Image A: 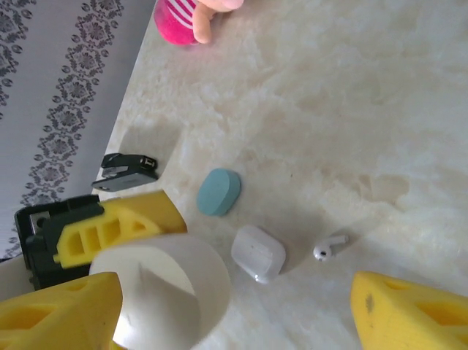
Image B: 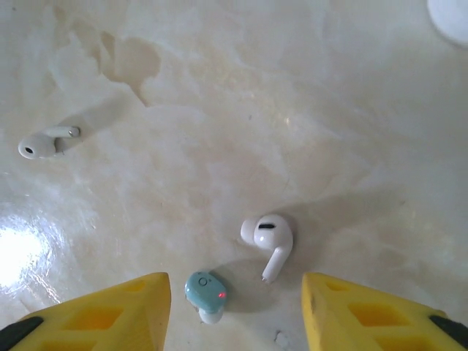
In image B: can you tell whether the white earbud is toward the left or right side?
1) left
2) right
1

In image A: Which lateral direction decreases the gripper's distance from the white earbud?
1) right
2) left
1

